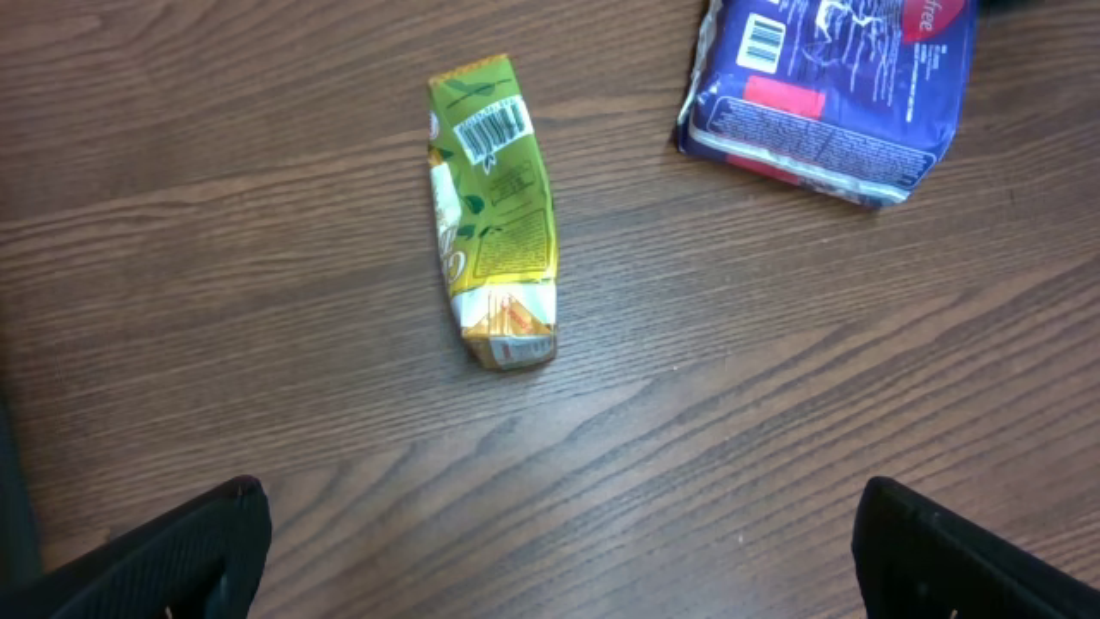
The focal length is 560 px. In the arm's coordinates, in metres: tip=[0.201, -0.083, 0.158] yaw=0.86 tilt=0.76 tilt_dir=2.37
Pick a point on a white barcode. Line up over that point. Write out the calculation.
White barcode: pixel (762, 40)
Where the gripper would land: (526, 494)
Gap right in the picture: about 0.112 m
Gap up in the picture: about 0.218 m
Picture right, in the arm's axes = (cos(yaw), sin(yaw)) = (cos(0.86), sin(0.86)) = (0.652, 0.758)
Picture up, in the arm's axes = (-sin(yaw), cos(yaw)) = (-0.758, 0.652)
Move = gap right * picture right + gap up * picture up = 0.112 * (0.652, 0.758) + 0.218 * (-0.758, 0.652) = (-0.092, 0.227) m
New position = tip + move = (0.201, -0.083) + (-0.092, 0.227) = (0.109, 0.144) m
Distance to move = sqrt((-0.092)^2 + 0.227^2) = 0.245 m
Lined up before the move (within 0.02 m)? 0.245 >= 0.02, so no
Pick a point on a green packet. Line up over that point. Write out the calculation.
Green packet: pixel (490, 186)
Where the gripper would land: (526, 494)
Gap right in the picture: about -0.020 m
Gap up in the picture: about 0.126 m
Picture right, in the arm's axes = (cos(yaw), sin(yaw)) = (cos(0.86), sin(0.86)) = (0.652, 0.758)
Picture up, in the arm's axes = (-sin(yaw), cos(yaw)) = (-0.758, 0.652)
Move = gap right * picture right + gap up * picture up = -0.020 * (0.652, 0.758) + 0.126 * (-0.758, 0.652) = (-0.109, 0.067) m
New position = tip + move = (0.201, -0.083) + (-0.109, 0.067) = (0.092, -0.016) m
Distance to move = sqrt((-0.109)^2 + 0.067^2) = 0.128 m
Lined up before the move (within 0.02 m)? 0.128 >= 0.02, so no
